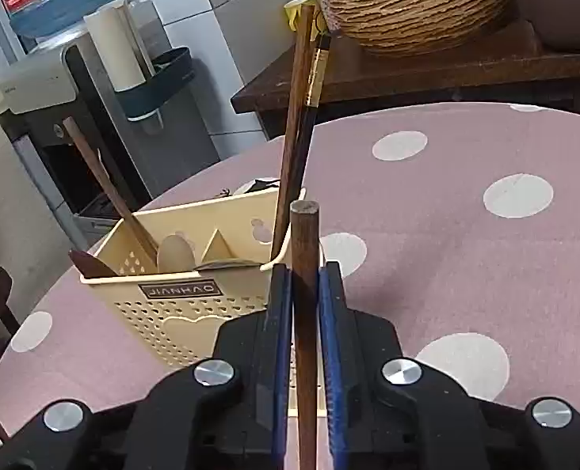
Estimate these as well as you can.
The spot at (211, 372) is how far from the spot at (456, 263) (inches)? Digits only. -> 14.1
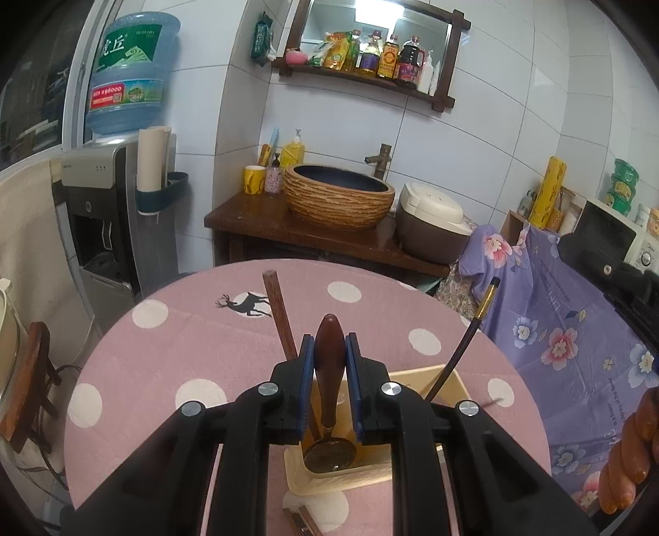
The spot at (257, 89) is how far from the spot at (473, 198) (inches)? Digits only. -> 42.6
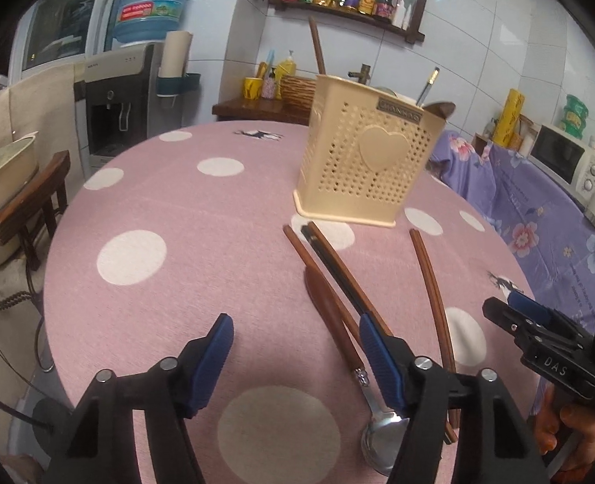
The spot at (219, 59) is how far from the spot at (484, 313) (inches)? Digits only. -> 40.4
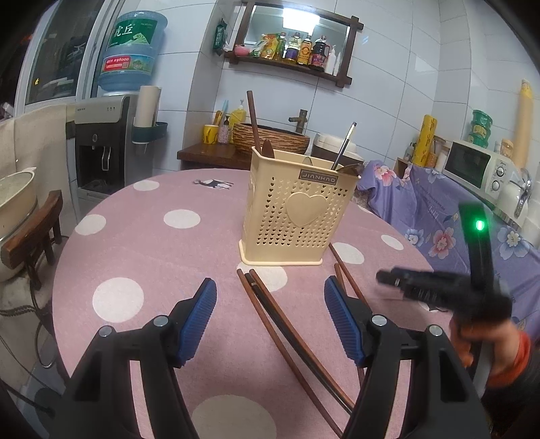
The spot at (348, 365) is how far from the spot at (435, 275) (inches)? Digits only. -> 6.2
